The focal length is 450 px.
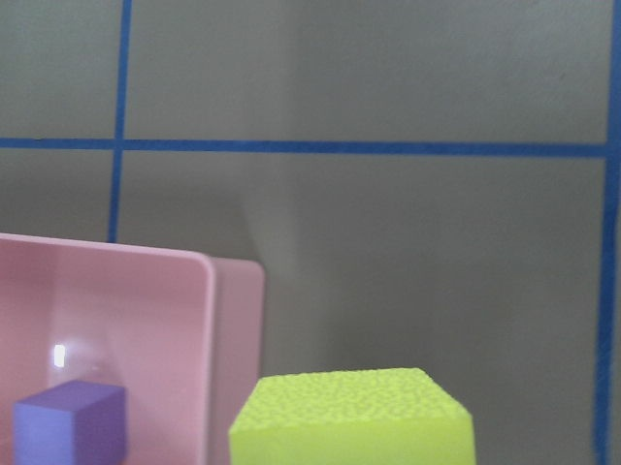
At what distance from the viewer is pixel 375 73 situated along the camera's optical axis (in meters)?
0.345

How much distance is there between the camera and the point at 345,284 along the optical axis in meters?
0.346

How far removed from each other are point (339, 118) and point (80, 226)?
26.2 cm

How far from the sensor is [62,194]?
0.427m

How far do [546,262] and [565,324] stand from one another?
43 mm

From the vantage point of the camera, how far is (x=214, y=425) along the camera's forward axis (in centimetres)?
26.8

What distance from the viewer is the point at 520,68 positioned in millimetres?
316

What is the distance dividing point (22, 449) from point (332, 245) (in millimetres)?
292

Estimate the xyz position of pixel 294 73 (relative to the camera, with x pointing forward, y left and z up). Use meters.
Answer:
(0.364, 0.013, 0.128)

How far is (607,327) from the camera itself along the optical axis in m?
0.295

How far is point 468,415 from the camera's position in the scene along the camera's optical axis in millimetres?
107

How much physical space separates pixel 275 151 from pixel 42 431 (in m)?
0.284

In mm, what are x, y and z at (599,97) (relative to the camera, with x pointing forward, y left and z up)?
(301, -195, 90)

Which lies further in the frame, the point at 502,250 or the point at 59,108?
the point at 59,108

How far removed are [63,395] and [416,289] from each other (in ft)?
0.986

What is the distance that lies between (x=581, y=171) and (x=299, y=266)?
0.212m

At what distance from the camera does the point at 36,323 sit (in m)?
0.424

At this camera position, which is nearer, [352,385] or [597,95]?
[352,385]

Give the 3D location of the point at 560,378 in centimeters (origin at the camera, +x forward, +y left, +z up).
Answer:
(30.2, -16.9, -10.0)

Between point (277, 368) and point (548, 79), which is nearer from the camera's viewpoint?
point (548, 79)

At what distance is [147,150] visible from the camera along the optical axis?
401 mm

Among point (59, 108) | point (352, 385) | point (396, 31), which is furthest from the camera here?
point (59, 108)

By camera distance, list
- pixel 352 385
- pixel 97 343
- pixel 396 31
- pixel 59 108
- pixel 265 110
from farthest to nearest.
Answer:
1. pixel 59 108
2. pixel 97 343
3. pixel 265 110
4. pixel 396 31
5. pixel 352 385
